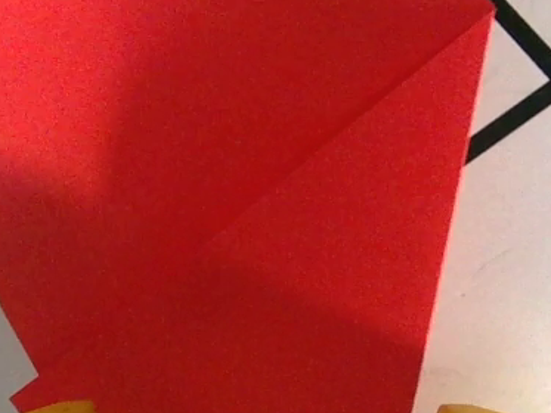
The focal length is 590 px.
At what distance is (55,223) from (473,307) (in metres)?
0.08

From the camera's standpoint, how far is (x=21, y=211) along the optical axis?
0.11 meters

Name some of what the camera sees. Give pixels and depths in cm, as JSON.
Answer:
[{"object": "paper", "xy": [214, 158], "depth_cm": 10.7}]

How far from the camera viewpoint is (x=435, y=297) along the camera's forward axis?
0.10 metres

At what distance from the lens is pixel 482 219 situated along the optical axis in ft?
0.37

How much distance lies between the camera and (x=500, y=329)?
0.11m

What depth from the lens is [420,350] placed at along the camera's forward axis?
0.337 feet

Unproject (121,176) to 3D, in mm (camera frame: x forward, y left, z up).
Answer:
(108, 29, 6)

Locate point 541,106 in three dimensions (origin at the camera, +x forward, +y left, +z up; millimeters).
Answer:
(112, -50, 19)

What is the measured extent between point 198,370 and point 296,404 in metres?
0.02

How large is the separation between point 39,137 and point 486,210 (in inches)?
3.38

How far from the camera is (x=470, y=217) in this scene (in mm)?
113

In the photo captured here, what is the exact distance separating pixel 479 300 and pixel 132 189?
68 millimetres

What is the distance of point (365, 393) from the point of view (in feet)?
0.34

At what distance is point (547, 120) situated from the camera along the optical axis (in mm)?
112
